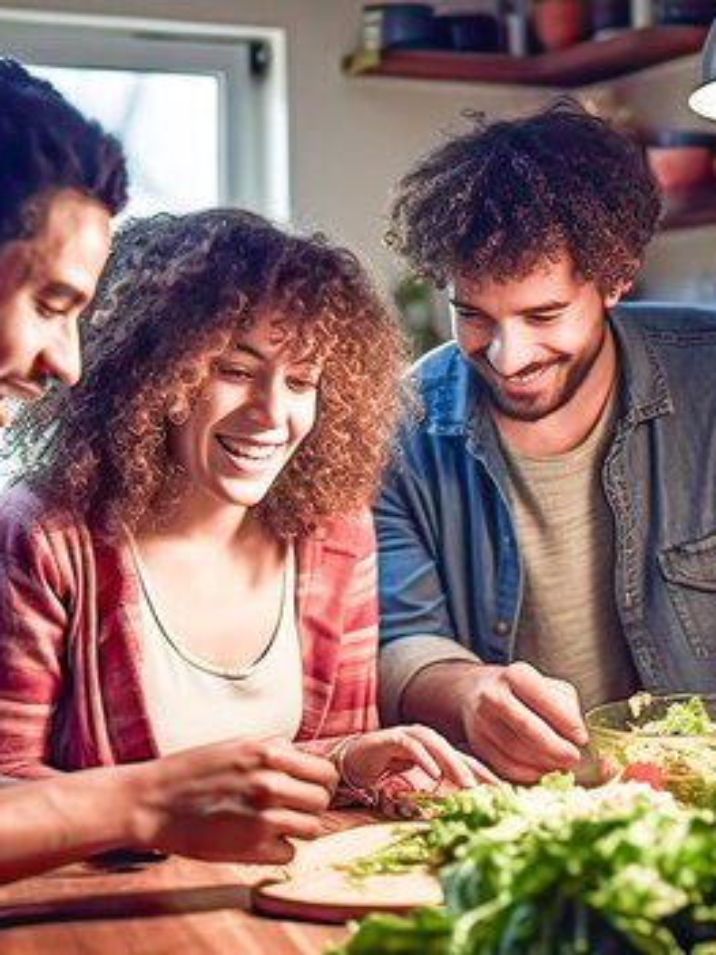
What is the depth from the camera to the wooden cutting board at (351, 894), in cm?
138.4
